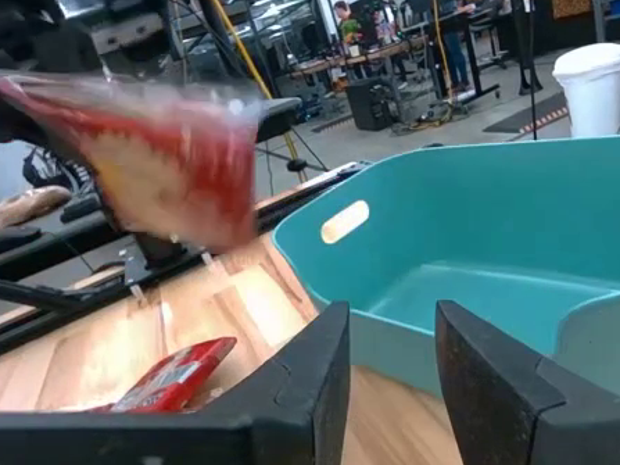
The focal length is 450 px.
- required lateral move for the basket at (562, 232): Right.
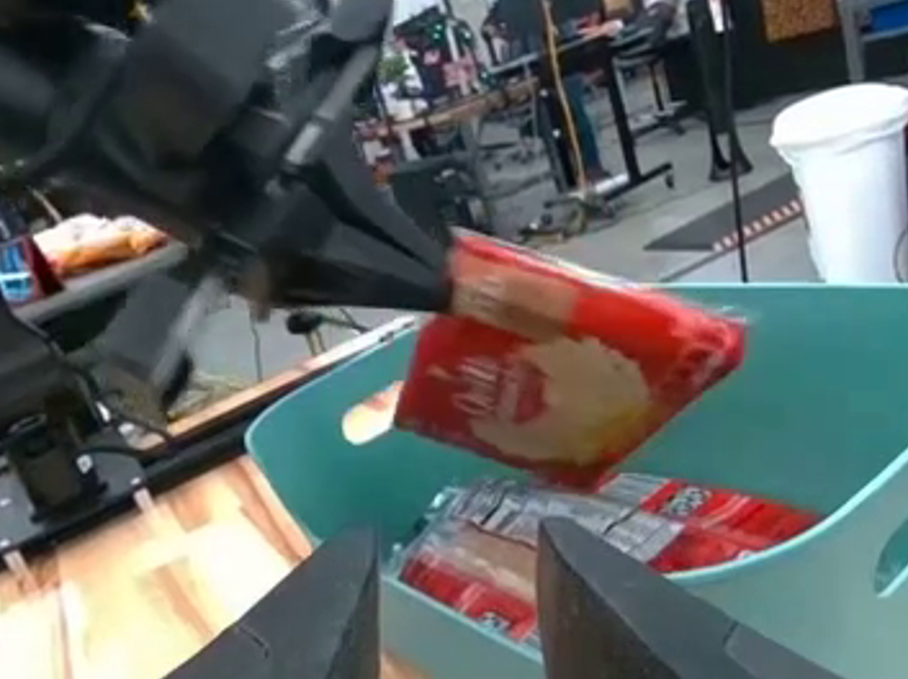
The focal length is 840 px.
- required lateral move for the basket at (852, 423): Right.
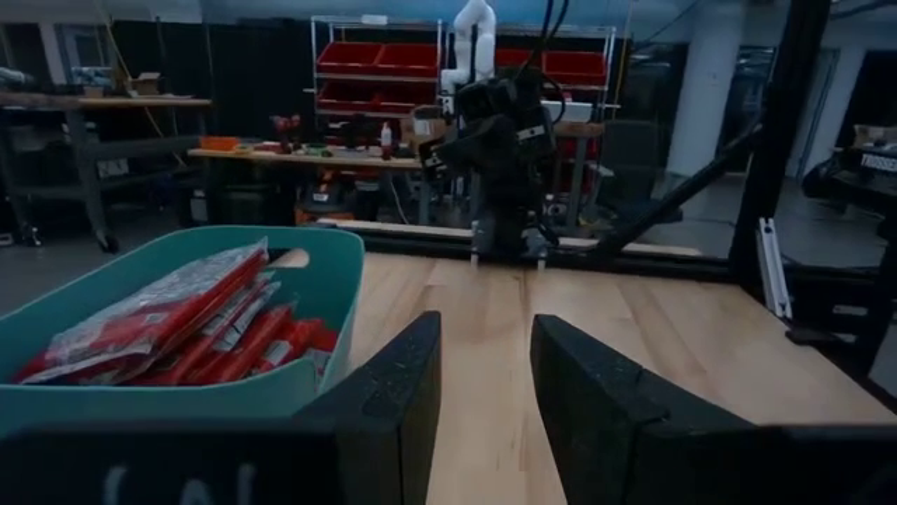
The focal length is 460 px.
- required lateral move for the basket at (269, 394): Left.
